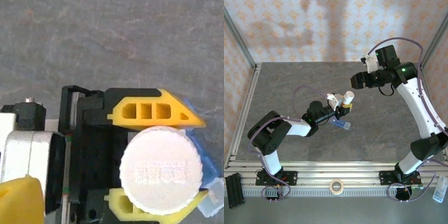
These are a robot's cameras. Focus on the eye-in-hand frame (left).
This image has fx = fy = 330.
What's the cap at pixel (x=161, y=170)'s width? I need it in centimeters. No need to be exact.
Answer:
Maybe 4 cm.
